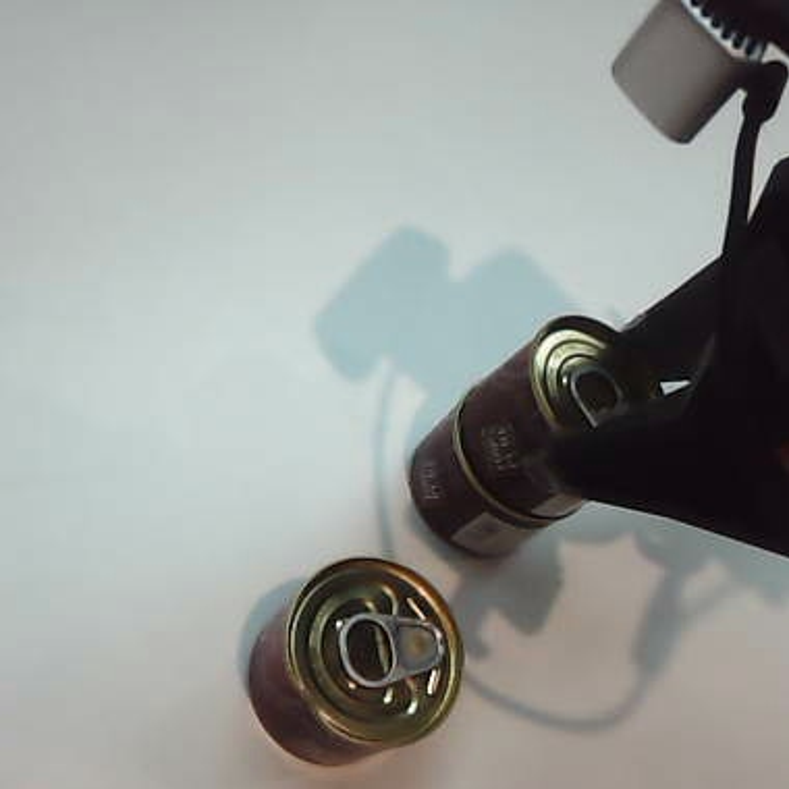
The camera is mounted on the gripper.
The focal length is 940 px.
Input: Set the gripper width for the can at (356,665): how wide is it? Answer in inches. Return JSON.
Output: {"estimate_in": 2.4}
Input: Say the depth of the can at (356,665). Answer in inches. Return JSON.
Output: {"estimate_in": 10.0}
